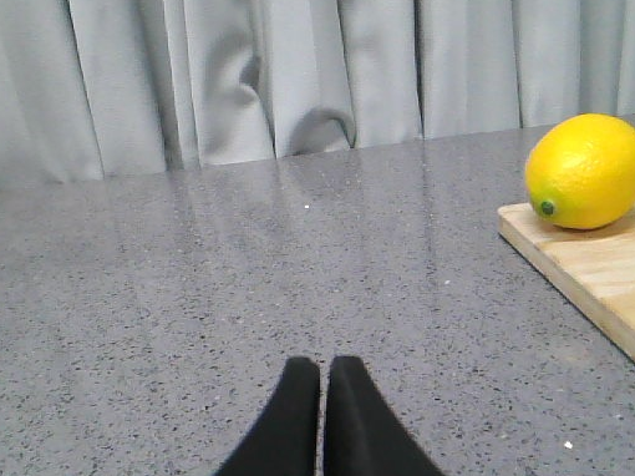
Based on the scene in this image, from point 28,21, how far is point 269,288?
46.1 cm

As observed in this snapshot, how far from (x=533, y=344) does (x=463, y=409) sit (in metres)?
0.06

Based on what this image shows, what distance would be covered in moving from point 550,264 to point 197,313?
0.693 ft

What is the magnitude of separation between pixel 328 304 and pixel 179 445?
0.13 meters

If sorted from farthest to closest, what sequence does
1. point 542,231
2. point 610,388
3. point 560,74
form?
point 560,74
point 542,231
point 610,388

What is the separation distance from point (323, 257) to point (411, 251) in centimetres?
6.3

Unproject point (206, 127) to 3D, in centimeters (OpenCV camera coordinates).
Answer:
(-13.1, -13.0, 72.1)

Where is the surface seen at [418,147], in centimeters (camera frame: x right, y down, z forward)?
(11.8, -10.5, 70.7)

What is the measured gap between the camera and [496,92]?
731 mm

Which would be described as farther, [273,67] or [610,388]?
[273,67]

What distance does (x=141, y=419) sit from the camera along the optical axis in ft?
0.94

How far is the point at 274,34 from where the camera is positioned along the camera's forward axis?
2.268ft

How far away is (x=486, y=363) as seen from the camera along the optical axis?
0.29m

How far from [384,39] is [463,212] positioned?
29.9 centimetres

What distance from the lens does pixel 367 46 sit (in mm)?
713

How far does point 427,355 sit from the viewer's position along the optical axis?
0.31 metres

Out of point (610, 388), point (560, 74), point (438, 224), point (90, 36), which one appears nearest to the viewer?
point (610, 388)

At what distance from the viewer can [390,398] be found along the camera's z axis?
0.913 feet

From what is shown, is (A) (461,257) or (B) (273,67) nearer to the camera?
(A) (461,257)

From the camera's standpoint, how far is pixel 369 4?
2.282ft

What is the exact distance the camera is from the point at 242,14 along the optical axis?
0.70 m

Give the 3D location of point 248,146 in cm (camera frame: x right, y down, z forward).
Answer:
(-8.4, -11.1, 74.5)

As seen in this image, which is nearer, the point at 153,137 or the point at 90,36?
the point at 90,36
